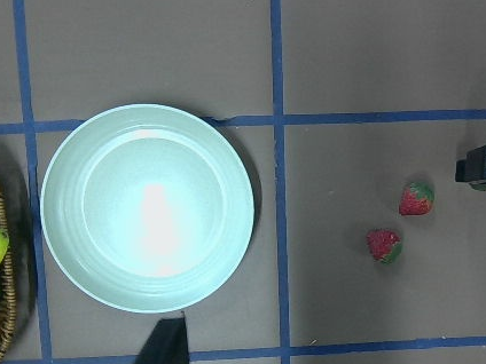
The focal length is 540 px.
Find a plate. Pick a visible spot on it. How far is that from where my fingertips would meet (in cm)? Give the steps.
Where the fingertips would meet: pixel (347, 328), depth ≈ 15.9 cm
Plate: pixel (148, 205), depth ≈ 51.8 cm
Forward = object depth − fingertip depth = 51.8 − 15.9 = 35.9 cm
Right of the fingertips ≈ -16.7 cm
Down from the fingertips ≈ -3.2 cm
Straight-line distance = √(forward² + right² + down²) = √(35.9² + (-16.7)² + (-3.2)²) = 39.7 cm
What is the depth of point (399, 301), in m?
0.552
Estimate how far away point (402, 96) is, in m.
0.529
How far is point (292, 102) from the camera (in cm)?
52.3
